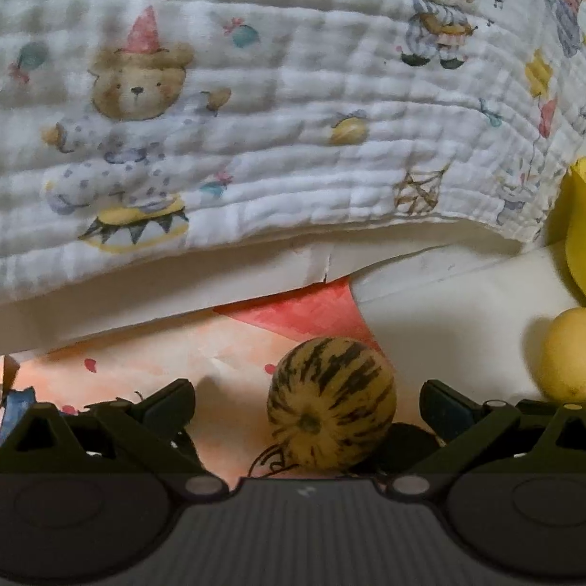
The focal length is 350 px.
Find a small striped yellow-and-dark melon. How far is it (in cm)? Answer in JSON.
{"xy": [331, 402], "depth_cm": 11.1}
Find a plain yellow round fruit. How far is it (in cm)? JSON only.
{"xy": [581, 355], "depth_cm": 13.9}
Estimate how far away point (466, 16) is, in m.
0.107
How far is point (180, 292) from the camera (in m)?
0.142
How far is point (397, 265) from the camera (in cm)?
22.1
